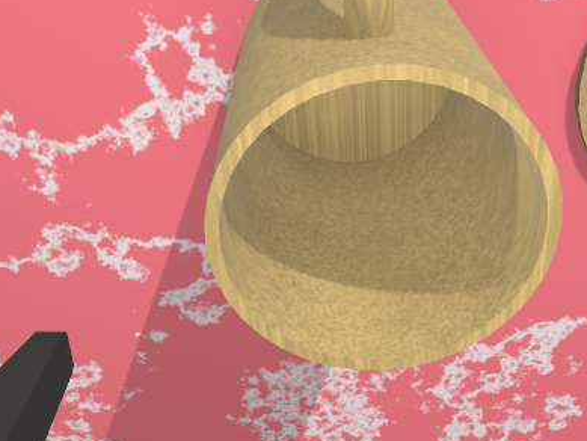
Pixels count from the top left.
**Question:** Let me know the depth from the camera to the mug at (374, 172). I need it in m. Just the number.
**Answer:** 0.246

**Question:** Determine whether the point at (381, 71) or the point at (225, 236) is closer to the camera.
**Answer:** point at (381, 71)

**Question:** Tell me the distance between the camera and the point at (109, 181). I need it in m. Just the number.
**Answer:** 0.265

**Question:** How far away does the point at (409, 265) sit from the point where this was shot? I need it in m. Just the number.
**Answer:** 0.195

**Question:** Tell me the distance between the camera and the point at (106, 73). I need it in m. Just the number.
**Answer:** 0.244

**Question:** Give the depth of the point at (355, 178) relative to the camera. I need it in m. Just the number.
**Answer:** 0.244

